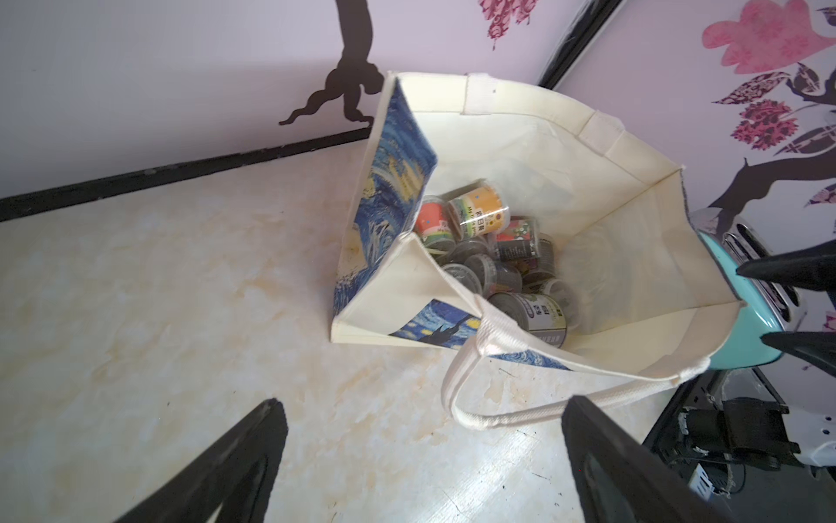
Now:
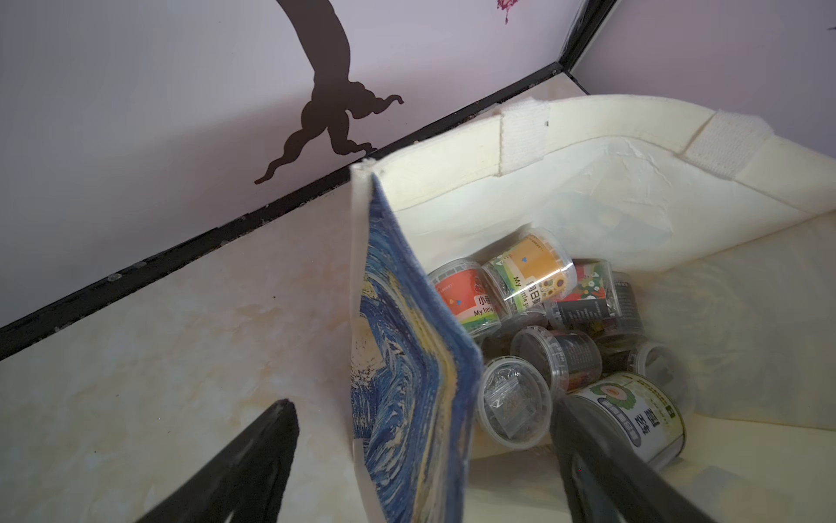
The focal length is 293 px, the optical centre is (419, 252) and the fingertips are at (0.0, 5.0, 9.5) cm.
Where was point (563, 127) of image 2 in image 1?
[505, 98]
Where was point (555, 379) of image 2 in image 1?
[487, 285]
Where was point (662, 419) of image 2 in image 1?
[552, 313]
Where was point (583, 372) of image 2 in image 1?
[508, 287]
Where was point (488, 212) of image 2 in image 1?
[455, 145]
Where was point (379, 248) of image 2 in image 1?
[388, 138]
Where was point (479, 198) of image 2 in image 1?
[450, 126]
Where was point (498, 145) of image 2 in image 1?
[464, 93]
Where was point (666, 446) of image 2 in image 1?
[550, 329]
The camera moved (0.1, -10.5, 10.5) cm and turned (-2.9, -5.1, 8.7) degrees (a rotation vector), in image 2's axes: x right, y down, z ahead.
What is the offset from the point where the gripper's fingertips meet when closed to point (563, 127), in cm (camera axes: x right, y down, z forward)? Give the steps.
Same point in image 1: (505, 98)
Lens distortion: small, but non-square pixels can throw off triangulation
Estimated depth ≈ 18.2 cm
Right of the camera ≈ 8.9 cm
Down from the camera ≈ -7.3 cm
Offset = (right, down, depth) - fingertips = (8.9, -7.3, 18.2) - (0.0, 5.0, 9.5) = (8.9, -12.3, 8.7) cm
Is that point where the fingertips would close? no
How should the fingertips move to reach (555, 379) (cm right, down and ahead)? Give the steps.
Same point in image 1: (487, 285)
Lens distortion: small
With the camera's turn undone = (487, 285) rotated by (2.9, 5.1, -8.7) degrees = (518, 258)
Disparity in y = 258 - 379 = -121 px
Pixels from centre = 258 - 252 = 6 px
Depth = (focal length · move down - pixels from centre · move ahead) / disparity = (293 · (-10.5) - 6 · 10.5) / (-121) = (-3076.5 - 63) / (-121) = -3139.5 / (-121) = 25.9 cm
Right of the camera ≈ 12.1 cm
Down from the camera ≈ 10.7 cm
Offset = (right, down, depth) - fingertips = (12.1, 10.7, 25.9) - (0.0, 5.0, 9.5) = (12.1, 5.7, 16.4) cm
Is that point where the fingertips would close? no
